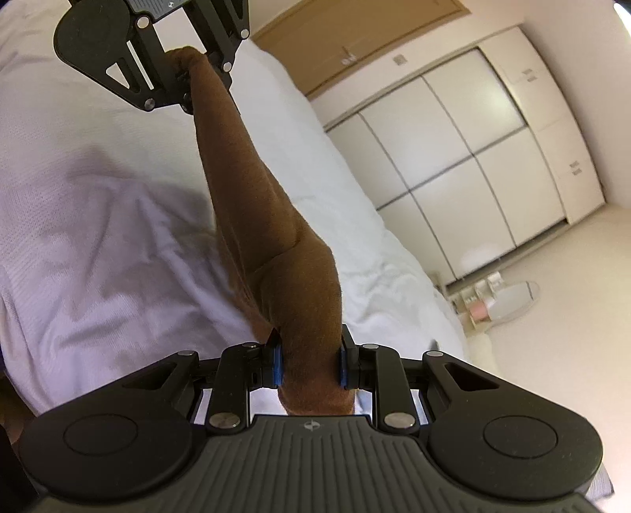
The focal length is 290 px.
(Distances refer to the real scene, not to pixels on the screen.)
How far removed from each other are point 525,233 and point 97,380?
287.5 cm

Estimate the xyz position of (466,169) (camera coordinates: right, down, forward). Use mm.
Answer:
(1264, -835, 2099)

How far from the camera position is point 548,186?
190.0 centimetres

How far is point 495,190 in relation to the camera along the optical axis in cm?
208.2

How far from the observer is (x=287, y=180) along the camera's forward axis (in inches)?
26.65

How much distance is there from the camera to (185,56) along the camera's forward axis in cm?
11.9

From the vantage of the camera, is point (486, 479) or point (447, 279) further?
point (447, 279)

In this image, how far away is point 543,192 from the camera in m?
1.936

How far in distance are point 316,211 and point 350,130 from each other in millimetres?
1856

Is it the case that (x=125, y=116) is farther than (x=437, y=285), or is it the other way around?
(x=437, y=285)

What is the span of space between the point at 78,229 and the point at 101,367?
0.112m

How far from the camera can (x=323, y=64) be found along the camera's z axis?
2004 mm

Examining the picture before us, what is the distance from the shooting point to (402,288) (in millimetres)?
889

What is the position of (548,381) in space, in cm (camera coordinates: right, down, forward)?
(122.6, 59.8, 107.5)

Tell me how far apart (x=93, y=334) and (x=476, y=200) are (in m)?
2.600

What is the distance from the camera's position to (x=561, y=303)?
1450 millimetres

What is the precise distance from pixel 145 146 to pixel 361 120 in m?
2.306

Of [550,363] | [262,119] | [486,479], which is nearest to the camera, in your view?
[486,479]

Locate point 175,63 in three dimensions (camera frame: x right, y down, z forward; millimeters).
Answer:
(-80, -117, 119)

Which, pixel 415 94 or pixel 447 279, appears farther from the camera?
pixel 447 279

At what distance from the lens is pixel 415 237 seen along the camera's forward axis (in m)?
2.417

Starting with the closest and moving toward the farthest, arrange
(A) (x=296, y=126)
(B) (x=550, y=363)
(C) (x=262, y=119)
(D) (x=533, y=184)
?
1. (C) (x=262, y=119)
2. (A) (x=296, y=126)
3. (B) (x=550, y=363)
4. (D) (x=533, y=184)

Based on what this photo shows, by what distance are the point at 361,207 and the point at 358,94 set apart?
148.1cm
